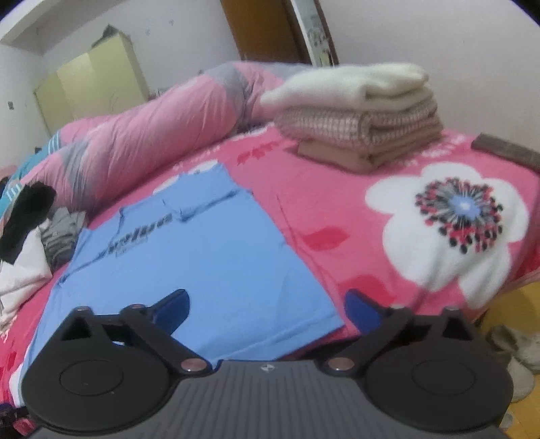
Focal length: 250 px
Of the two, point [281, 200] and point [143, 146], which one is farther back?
point [143, 146]
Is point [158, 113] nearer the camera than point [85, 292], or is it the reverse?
point [85, 292]
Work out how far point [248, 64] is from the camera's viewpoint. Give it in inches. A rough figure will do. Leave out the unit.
34
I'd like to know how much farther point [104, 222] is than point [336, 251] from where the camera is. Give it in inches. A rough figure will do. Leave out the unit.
15
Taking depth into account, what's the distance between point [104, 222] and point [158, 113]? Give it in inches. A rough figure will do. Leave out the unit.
15
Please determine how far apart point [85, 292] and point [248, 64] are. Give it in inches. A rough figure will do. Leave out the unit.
39
